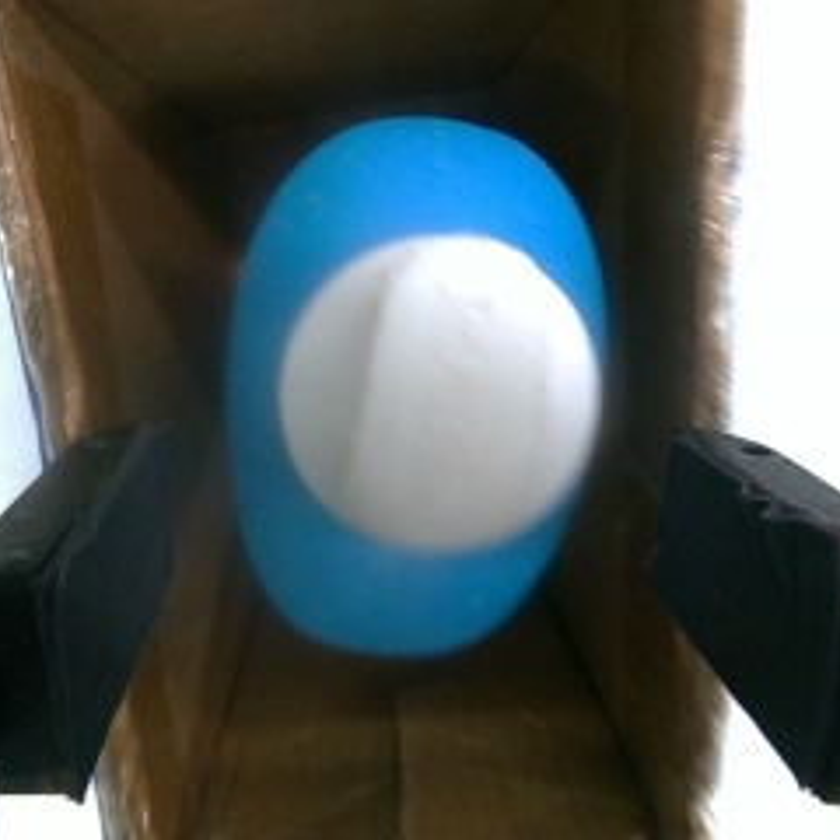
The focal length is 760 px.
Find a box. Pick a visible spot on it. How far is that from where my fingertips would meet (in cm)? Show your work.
Where the fingertips would meet: pixel (401, 471), depth ≈ 11.4 cm
Box: pixel (159, 103), depth ≈ 18.3 cm
Forward = object depth - fingertip depth = 18.3 - 11.4 = 6.9 cm
Right of the fingertips ≈ -5.2 cm
Down from the fingertips ≈ -8.4 cm
Distance = √(forward² + right² + down²) = √(6.9² + (-5.2)² + (-8.4)²) = 12.1 cm
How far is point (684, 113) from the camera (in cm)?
10.5
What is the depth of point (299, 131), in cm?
25.0
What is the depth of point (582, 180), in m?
0.147
